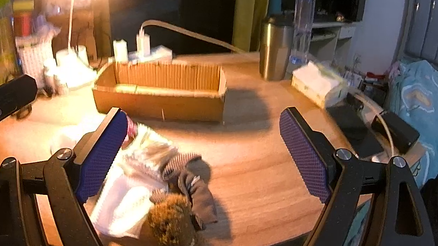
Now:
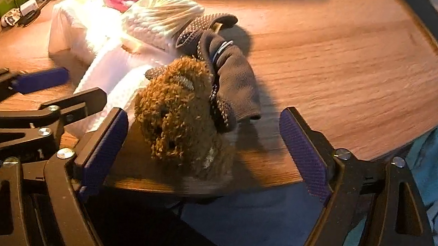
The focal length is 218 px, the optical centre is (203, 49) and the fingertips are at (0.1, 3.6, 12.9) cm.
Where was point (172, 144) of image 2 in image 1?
[172, 237]
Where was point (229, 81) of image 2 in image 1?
[199, 202]
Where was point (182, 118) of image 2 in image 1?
[177, 226]
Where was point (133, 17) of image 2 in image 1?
[131, 155]
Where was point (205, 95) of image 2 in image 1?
[189, 214]
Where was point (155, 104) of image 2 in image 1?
[162, 219]
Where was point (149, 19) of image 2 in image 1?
[143, 158]
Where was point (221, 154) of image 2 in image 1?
[198, 241]
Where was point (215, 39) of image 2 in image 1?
[189, 176]
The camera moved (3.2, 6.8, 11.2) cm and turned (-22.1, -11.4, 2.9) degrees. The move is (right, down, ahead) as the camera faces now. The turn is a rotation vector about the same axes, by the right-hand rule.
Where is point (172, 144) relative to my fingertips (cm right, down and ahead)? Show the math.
In image 1: (172, 237)
Lens distortion: too large to triangulate
Depth by eye ≈ 11.2 cm
Right of the camera ≈ -1.7 cm
Down from the camera ≈ 5.3 cm
From the fingertips = (right, down, depth) − fingertips = (-1.7, 5.3, 11.2) − (0.1, 3.6, 12.9) = (-1.8, 1.7, -1.7) cm
Between the fingers? maybe
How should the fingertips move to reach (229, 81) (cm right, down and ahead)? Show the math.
In image 1: (199, 202)
Lens distortion: too large to triangulate
Depth by eye ≈ 15.0 cm
Right of the camera = (x − centre x) × depth ÷ focal length = (229 − 203) × 15.0 ÷ 218 = 1.8 cm
Down from the camera = (y − centre y) × depth ÷ focal length = (81 − 49) × 15.0 ÷ 218 = 2.2 cm
From the fingertips = (right, down, depth) − fingertips = (1.8, 2.2, 15.0) − (0.1, 3.6, 12.9) = (1.7, -1.4, 2.1) cm
Between the fingers? no
